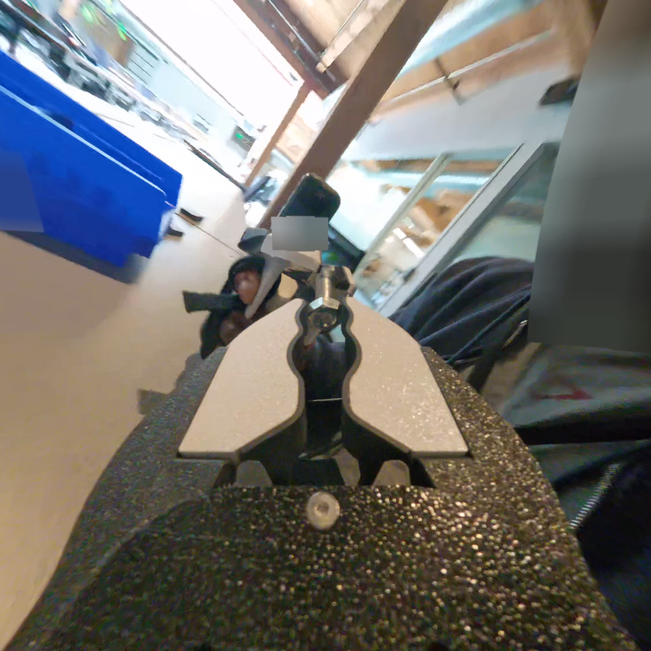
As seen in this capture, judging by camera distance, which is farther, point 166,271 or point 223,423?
point 166,271

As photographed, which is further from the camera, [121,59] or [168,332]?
[121,59]

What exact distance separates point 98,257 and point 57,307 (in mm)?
109

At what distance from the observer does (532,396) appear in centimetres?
24.1

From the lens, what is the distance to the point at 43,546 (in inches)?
4.49

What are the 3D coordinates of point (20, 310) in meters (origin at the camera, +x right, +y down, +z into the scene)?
(-0.214, -0.011, 0.192)

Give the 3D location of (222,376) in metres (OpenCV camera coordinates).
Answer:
(-0.031, 0.015, 0.082)

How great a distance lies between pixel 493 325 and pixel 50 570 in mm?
356

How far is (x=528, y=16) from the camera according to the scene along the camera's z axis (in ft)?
7.658

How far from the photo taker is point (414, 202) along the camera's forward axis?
3.085 m

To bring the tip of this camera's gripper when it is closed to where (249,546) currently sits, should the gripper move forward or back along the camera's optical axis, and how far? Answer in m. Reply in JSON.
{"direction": "back", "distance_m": 0.098}

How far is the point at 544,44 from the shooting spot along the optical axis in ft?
7.572

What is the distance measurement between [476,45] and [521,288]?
13.353 ft

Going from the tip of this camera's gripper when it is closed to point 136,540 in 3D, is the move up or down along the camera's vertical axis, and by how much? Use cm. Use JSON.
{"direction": "down", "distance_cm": 4.7}

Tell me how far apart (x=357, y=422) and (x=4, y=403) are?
19.3 centimetres

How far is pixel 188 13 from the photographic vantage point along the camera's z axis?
13.972 ft

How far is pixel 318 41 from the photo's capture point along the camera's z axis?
15.179 feet

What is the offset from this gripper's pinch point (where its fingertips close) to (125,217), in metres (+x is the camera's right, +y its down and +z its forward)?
(-0.204, -0.099, 0.137)

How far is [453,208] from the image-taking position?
10.427ft

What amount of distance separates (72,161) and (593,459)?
1.590 ft

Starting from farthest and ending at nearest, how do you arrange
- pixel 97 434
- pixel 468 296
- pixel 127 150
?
pixel 127 150, pixel 468 296, pixel 97 434

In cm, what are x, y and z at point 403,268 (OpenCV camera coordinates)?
(96.1, -70.3, 335.9)

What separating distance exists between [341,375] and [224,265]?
342mm

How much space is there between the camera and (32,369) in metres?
0.166

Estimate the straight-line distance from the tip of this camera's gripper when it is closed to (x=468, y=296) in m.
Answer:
0.265

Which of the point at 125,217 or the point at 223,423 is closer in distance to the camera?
the point at 223,423

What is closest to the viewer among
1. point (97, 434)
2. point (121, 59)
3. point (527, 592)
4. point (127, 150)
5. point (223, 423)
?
point (527, 592)
